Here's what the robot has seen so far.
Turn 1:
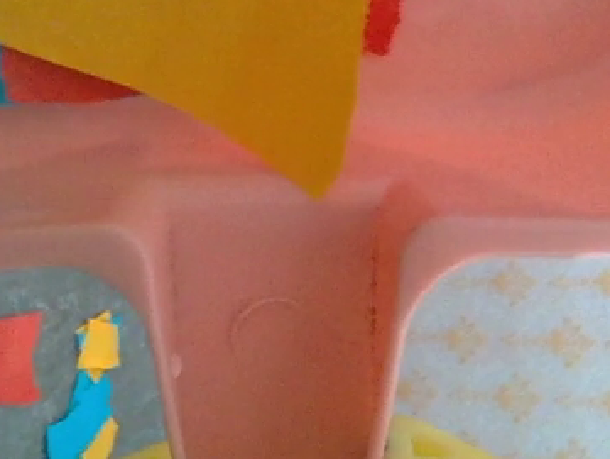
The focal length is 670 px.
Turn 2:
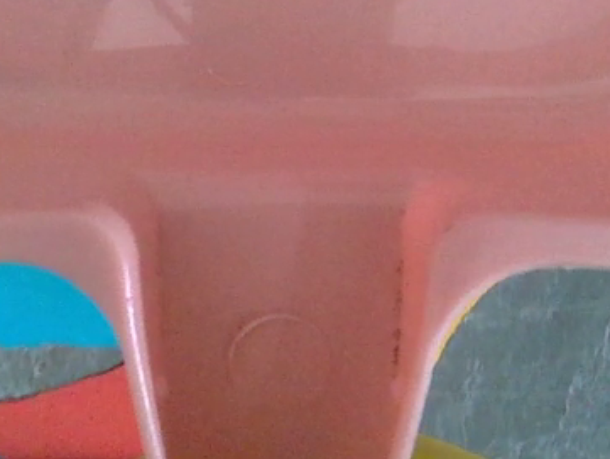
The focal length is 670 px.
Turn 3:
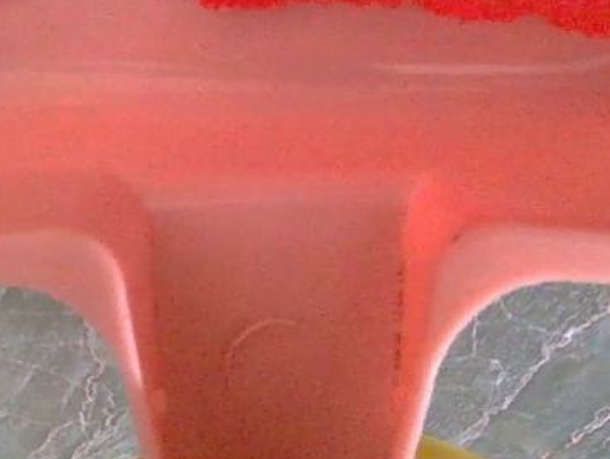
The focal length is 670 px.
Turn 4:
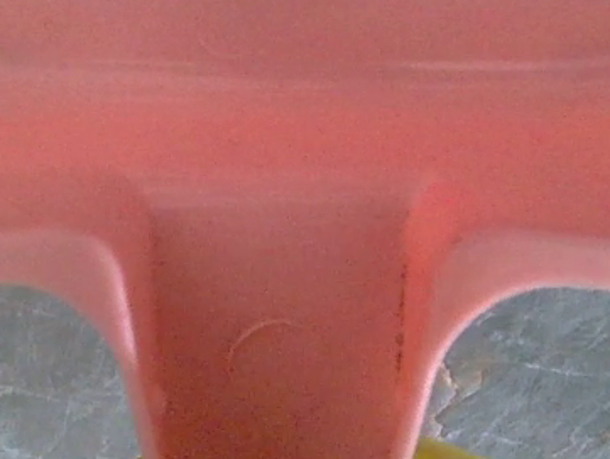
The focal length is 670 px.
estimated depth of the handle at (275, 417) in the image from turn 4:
0.06 m
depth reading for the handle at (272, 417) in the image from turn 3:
0.07 m
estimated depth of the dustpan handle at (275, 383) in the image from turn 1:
0.07 m
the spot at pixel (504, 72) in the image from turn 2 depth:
0.08 m
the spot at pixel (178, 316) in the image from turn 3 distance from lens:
0.06 m
